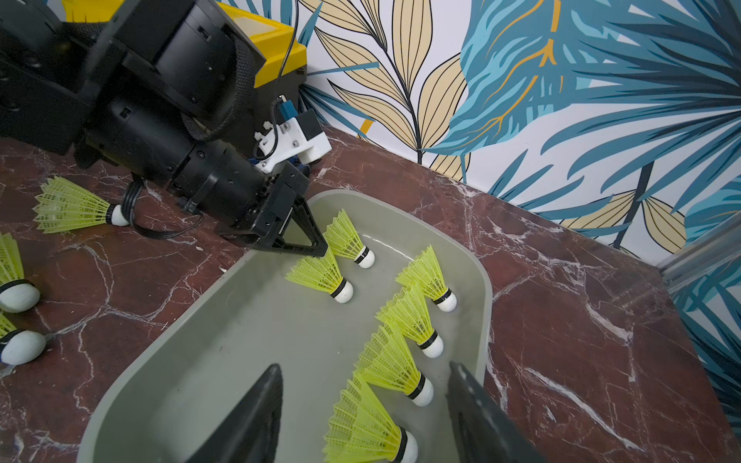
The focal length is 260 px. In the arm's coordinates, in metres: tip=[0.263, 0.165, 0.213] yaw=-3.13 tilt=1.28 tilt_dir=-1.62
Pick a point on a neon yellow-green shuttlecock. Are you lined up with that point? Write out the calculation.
Neon yellow-green shuttlecock: pixel (315, 272)
Spot straight below the gripper: (324, 461)
Offset right in the picture ≈ -0.033 m
Offset up in the picture ≈ 0.154 m
Picture right, in the arm's axes = (cos(yaw), sin(yaw)) = (cos(-3.13), sin(-3.13)) = (-1.000, -0.012)
Picture up, in the arm's axes = (-sin(yaw), cos(yaw)) = (0.012, -1.000)
Move = offset right × picture right + offset up × picture up = -0.033 × (-1.000, -0.012) + 0.154 × (0.012, -1.000) = (0.035, -0.154) m
New position = tip + move = (0.263, 0.165) + (0.035, -0.154) = (0.298, 0.011) m
Length of the move = √(0.035² + (-0.154)²) = 0.158 m
Lined up (within 0.02 m)? 0.158 ≥ 0.02, so no
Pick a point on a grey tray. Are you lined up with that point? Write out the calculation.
Grey tray: pixel (258, 320)
Spot straight below the gripper: (324, 461)
Offset right in the picture ≈ -0.089 m
Offset up in the picture ≈ 0.113 m
Picture right, in the arm's axes = (cos(yaw), sin(yaw)) = (cos(-3.13), sin(-3.13)) = (-1.000, -0.012)
Picture up, in the arm's axes = (-sin(yaw), cos(yaw)) = (0.012, -1.000)
Move = offset right × picture right + offset up × picture up = -0.089 × (-1.000, -0.012) + 0.113 × (0.012, -1.000) = (0.090, -0.112) m
New position = tip + move = (0.263, 0.165) + (0.090, -0.112) = (0.353, 0.053) m
Length of the move = √(0.090² + (-0.112)²) = 0.144 m
Lined up (within 0.02 m)? 0.144 ≥ 0.02, so no
